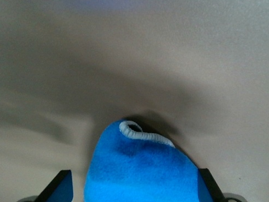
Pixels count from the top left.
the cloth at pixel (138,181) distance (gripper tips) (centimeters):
1.4
